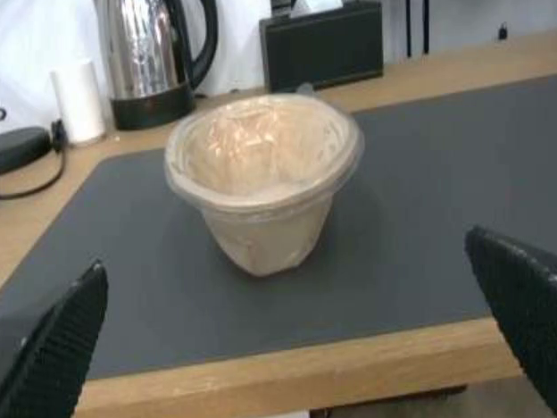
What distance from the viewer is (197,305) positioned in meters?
0.289

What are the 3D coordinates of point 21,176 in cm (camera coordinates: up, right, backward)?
(3.6, -38.1, -60.9)

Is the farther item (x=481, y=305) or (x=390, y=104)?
(x=390, y=104)

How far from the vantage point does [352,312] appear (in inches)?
10.41

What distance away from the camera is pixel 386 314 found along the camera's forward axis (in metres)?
0.259

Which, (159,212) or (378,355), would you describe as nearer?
(378,355)

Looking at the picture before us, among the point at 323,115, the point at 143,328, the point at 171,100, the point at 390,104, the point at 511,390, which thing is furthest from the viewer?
the point at 511,390

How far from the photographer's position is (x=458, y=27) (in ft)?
9.216

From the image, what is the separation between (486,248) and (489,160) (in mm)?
340

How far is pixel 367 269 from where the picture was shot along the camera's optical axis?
0.301 meters

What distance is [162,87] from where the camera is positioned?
28.11 inches

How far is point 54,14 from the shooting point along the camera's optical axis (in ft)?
2.629

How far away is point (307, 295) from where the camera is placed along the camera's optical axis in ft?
0.930

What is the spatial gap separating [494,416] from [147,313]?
1241 mm

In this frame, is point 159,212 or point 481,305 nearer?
point 481,305

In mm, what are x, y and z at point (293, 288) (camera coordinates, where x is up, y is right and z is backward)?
(-41, 9, -293)

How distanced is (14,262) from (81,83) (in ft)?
1.138

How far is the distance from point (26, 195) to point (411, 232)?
466 mm

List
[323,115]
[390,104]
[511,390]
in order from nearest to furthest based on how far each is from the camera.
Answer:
[323,115]
[390,104]
[511,390]

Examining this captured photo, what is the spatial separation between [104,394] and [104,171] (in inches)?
14.76

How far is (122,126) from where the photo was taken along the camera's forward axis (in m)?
0.728

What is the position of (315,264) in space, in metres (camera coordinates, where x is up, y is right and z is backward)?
(-0.031, 0.026, -0.313)

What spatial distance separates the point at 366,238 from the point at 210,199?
0.437 ft
